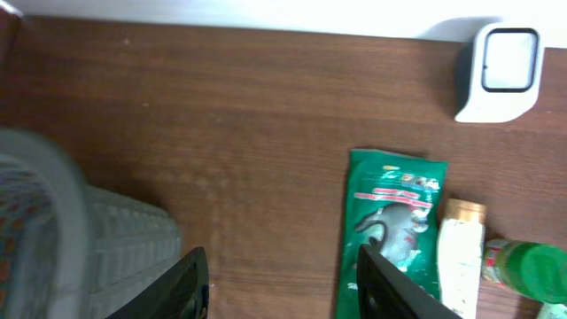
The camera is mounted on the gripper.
If the packet located at 394,182 swapped spots with whatever lies at the centre of the frame, would the centre item head right or left?
Right.
Hit the packet located at 394,182 from its left side, as seen in the image: would it move toward the picture's middle?
No.
Could a small rightward step, from the camera's view, help line the gripper up with the gold cap located at 465,211?
Yes.
If the gripper pulled the green-lidded jar sideways toward itself, which way would the green-lidded jar slide, left or right, from the camera's view?
Left.
